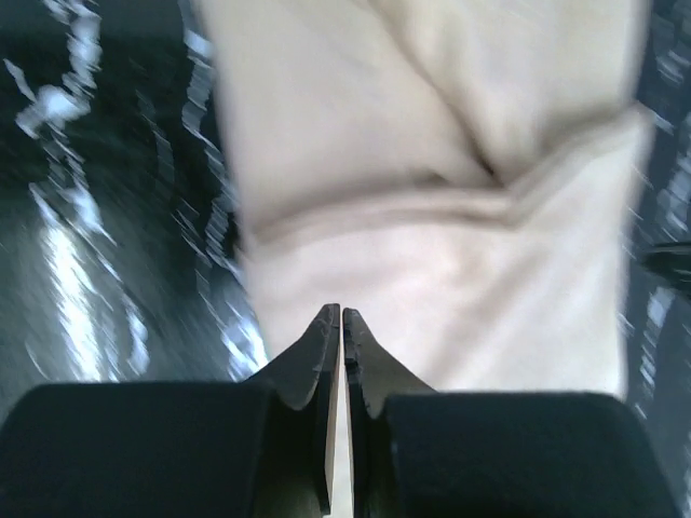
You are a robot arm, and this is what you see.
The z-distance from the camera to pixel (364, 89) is 19.7 centimetres.
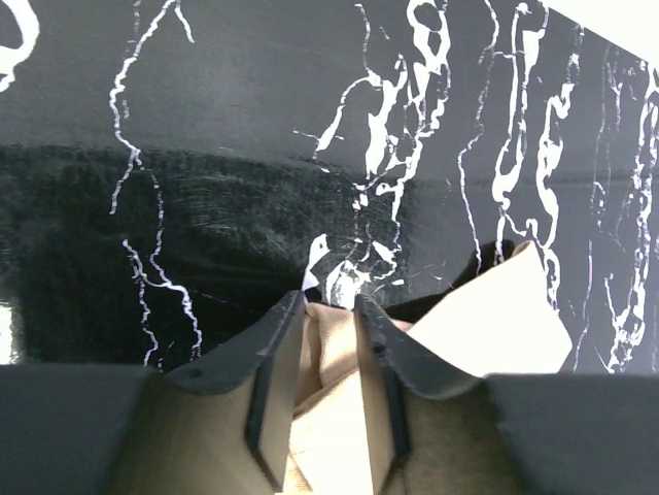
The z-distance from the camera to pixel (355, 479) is 15.9 centimetres.
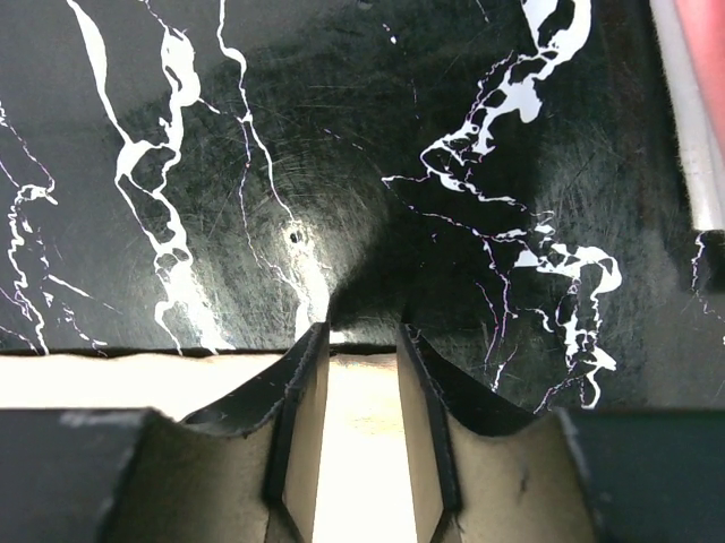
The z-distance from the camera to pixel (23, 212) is 16.1 centimetres.
